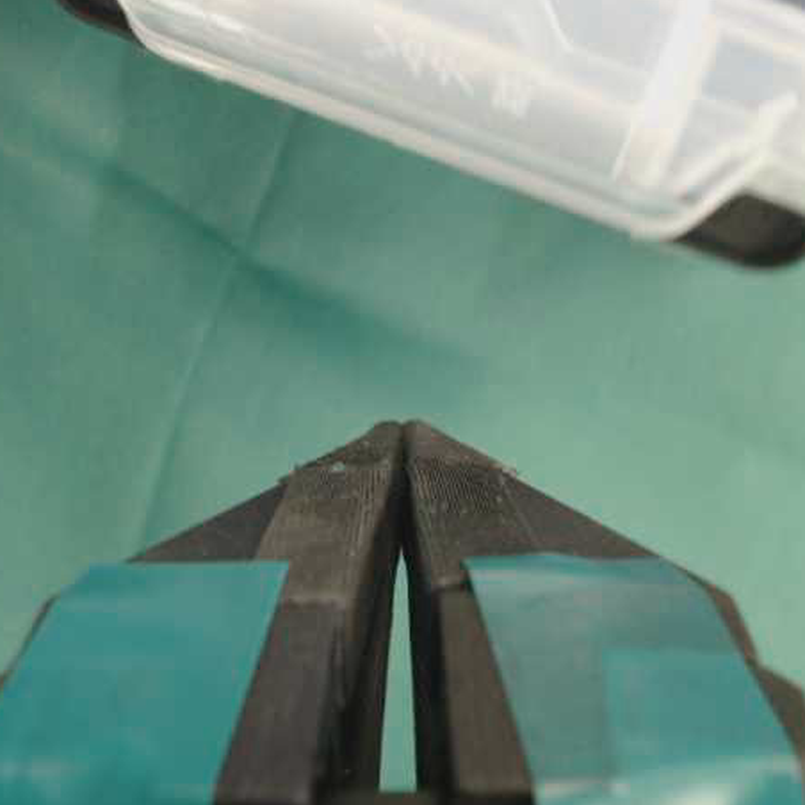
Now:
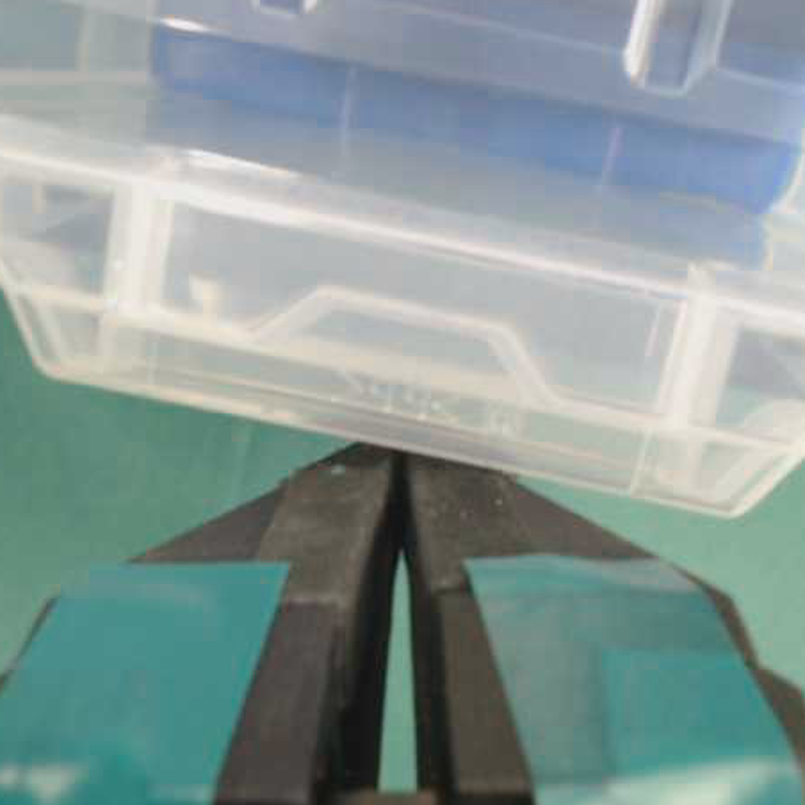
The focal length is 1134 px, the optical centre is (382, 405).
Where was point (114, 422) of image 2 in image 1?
[79, 303]
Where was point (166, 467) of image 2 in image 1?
[121, 354]
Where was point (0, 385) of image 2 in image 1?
out of view
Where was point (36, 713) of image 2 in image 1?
on the gripper
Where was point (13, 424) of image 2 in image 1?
out of view
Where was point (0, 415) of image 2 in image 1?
out of view
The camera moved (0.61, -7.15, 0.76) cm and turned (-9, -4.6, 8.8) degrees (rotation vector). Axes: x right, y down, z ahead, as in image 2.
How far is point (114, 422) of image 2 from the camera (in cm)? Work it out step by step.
Same point in image 1: (79, 303)
Lens distortion: small
With the camera's turn undone = (79, 303) rotated by (9, 4.6, -8.8) degrees = (143, 165)
Disparity in y = 165 - 422 = -257 px
Pixels from centre = 165 - 405 = -240 px
Depth = (focal length * move down - pixels from centre * move ahead) / disparity = (1134 * (-7.15) - (-240) * 0.76) / (-257) = (-8108.1 - (-182.4)) / (-257) = -7925.7 / (-257) = 30.8 cm
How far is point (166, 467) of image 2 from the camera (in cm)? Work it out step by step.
Same point in image 1: (121, 354)
Lens distortion: small
With the camera's turn undone = (121, 354) rotated by (9, 4.6, -8.8) degrees = (193, 210)
Disparity in y = 210 - 467 = -257 px
Pixels from centre = 210 - 405 = -195 px
Depth = (focal length * move down - pixels from centre * move ahead) / disparity = (1134 * (-7.15) - (-195) * 0.76) / (-257) = (-8108.1 - (-148.2)) / (-257) = -7959.9 / (-257) = 31.0 cm
